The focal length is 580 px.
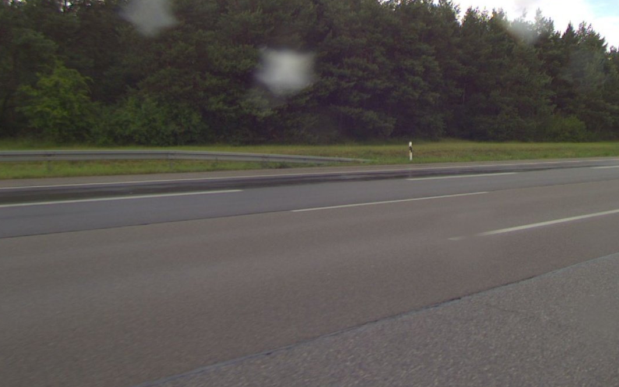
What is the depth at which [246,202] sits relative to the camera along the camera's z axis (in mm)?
11683

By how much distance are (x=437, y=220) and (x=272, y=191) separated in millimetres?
5361

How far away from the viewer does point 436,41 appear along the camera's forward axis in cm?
5306

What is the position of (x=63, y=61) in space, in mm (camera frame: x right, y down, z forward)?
(-14300, -7414, 34183)

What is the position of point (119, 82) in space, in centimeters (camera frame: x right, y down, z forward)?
(-1223, -691, 3789)

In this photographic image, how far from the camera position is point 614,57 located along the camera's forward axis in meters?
71.3

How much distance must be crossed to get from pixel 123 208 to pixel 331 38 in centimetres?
3262

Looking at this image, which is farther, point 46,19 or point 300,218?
point 46,19

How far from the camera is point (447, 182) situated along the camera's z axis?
16636mm

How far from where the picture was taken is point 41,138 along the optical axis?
32596mm

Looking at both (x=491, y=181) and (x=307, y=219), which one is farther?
(x=491, y=181)

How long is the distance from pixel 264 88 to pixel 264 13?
745 centimetres

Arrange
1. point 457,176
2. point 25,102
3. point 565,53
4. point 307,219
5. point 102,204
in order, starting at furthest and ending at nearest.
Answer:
1. point 565,53
2. point 25,102
3. point 457,176
4. point 102,204
5. point 307,219

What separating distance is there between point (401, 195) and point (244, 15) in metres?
24.7

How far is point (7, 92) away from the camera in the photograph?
34.4m

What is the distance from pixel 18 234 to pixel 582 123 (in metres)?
62.2

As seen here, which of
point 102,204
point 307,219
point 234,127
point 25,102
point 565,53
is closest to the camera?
point 307,219

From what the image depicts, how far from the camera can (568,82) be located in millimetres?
63540

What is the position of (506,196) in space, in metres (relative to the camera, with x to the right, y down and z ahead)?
(4.50, 0.07, 12.94)

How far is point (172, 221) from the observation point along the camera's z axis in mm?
9402

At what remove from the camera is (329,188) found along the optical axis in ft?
48.6

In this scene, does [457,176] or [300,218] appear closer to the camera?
[300,218]

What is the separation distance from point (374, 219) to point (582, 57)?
66.6 meters
